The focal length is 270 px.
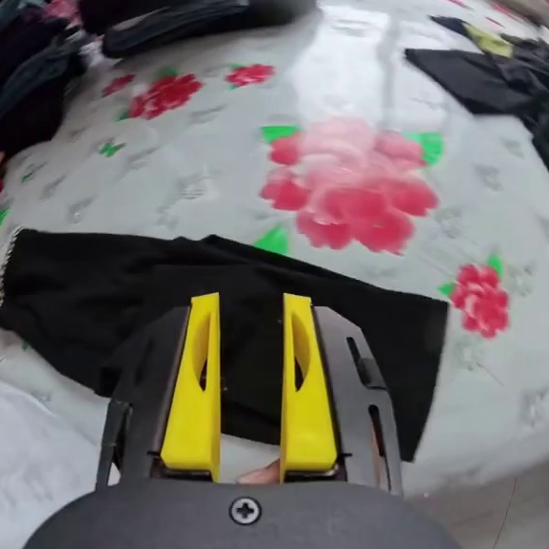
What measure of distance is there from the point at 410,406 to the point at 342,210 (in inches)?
8.95

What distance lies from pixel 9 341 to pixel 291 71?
2.298 feet

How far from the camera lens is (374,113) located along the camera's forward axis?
0.372 m

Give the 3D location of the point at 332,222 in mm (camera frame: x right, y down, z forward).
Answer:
(69, -61, 311)

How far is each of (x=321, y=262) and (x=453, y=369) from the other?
0.187 meters

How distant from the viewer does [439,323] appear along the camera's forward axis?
0.260 m

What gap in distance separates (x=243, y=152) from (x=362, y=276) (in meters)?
0.236

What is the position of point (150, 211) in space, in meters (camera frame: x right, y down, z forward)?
(-0.171, -0.092, 0.345)

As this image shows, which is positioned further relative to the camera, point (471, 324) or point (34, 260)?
point (34, 260)

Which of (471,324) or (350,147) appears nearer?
(471,324)

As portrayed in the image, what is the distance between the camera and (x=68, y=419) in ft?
0.810

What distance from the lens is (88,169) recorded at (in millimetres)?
404

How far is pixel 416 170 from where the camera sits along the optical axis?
0.328 meters

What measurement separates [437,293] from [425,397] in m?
0.111

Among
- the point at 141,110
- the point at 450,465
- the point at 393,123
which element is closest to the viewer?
the point at 450,465

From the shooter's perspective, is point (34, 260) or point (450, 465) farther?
point (34, 260)

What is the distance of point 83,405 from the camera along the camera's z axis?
253 mm

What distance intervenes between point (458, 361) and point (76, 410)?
0.460m

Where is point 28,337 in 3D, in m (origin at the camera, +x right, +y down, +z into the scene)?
(-0.366, 0.086, 0.281)

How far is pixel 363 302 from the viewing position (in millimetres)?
271

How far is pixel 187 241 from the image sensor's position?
12.36 inches

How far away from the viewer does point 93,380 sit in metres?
0.260

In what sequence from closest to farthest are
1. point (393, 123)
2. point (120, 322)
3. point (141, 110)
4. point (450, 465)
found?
point (450, 465) → point (120, 322) → point (393, 123) → point (141, 110)
